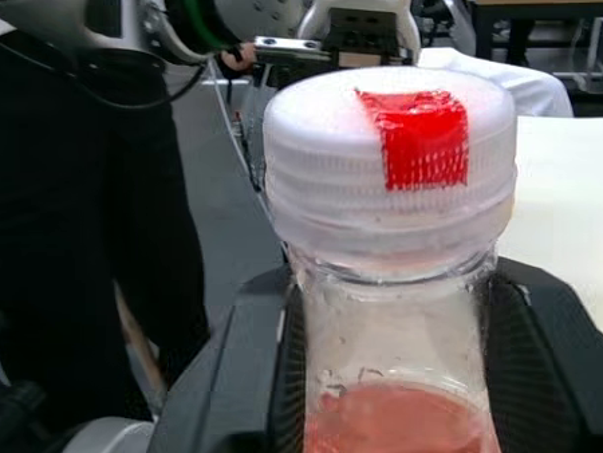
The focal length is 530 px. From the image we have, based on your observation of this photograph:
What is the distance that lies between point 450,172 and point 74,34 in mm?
350

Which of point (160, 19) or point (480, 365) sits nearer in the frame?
point (480, 365)

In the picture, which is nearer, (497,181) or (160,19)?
(497,181)

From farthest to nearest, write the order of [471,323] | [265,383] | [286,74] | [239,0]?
[239,0], [286,74], [471,323], [265,383]

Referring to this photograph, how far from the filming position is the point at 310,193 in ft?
0.229

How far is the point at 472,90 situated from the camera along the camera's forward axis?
7.4 cm

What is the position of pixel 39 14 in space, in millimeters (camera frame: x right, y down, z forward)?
(-158, -128, 328)

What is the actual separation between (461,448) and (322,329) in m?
0.036

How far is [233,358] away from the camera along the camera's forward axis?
0.066 m

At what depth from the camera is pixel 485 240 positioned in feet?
0.238

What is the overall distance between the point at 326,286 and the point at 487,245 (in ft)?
0.080

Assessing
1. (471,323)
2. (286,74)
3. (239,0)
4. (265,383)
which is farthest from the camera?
(239,0)

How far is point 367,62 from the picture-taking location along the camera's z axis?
25.2 centimetres

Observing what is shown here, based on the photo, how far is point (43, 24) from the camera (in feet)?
1.109

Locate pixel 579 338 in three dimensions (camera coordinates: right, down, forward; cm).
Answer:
(3.6, 1.4, 6.4)

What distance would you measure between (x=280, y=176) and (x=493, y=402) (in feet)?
0.171

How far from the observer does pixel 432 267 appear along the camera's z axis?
0.072 meters

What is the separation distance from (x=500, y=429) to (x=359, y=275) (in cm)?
3.7

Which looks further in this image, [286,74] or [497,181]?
[286,74]

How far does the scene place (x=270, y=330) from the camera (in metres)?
0.071

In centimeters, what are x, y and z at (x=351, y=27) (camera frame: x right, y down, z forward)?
(2.4, -9.3, 24.4)

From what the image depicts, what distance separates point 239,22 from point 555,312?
319mm

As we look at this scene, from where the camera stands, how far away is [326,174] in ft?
0.222
